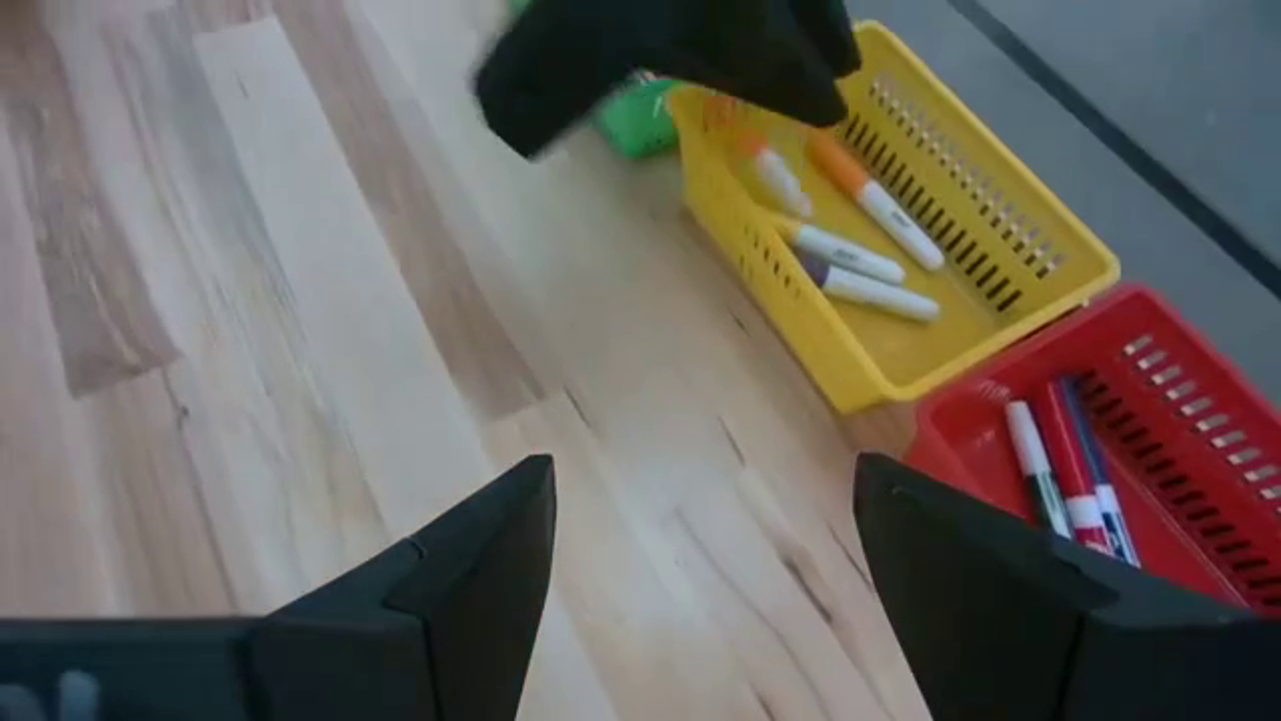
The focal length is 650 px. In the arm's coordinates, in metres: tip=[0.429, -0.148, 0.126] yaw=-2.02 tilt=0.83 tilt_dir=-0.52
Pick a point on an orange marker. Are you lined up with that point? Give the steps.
Orange marker: at (829, 153)
Spot straight below the gripper: (640, 588)
Gap right in the picture ~ 0.091 m
Gap up in the picture ~ 0.201 m
Picture right, in the arm's axes = (cos(yaw), sin(yaw)) = (cos(-2.02), sin(-2.02)) = (-0.434, -0.901)
Picture up, in the arm's axes = (-sin(yaw), cos(yaw)) = (0.901, -0.434)
Move = gap right * picture right + gap up * picture up = 0.091 * (-0.434, -0.901) + 0.201 * (0.901, -0.434) = (0.142, -0.169) m
Target = tip + move = (0.429, -0.148) + (0.142, -0.169) = (0.571, -0.317) m
Distance to move = sqrt(0.142**2 + (-0.169)**2) = 0.221 m
Lined up (within 0.02 m)? 0.221 >= 0.02, so no
